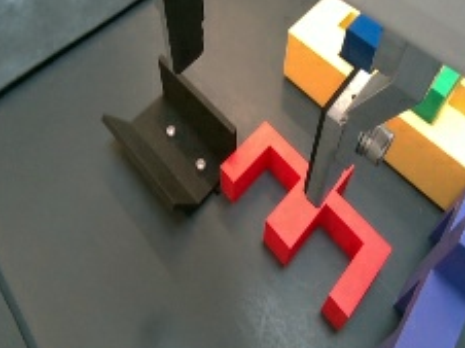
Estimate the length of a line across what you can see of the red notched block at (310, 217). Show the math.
True size ≈ 9.7 cm
Edge pixels: (270, 251), (345, 189)
Apparent size = √((345 − 270)² + (251 − 189)²) = 97 px
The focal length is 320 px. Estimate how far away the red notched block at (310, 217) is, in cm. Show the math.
Depth = focal length × true size / apparent size = 320 × 9.7 / 97 = 32.0 cm
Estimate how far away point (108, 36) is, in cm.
45.5
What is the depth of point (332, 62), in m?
0.35
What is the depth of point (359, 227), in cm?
29.4
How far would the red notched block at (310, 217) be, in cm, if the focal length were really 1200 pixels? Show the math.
Depth = focal length × true size / apparent size = 1200 × 9.7 / 97 = 120.0 cm
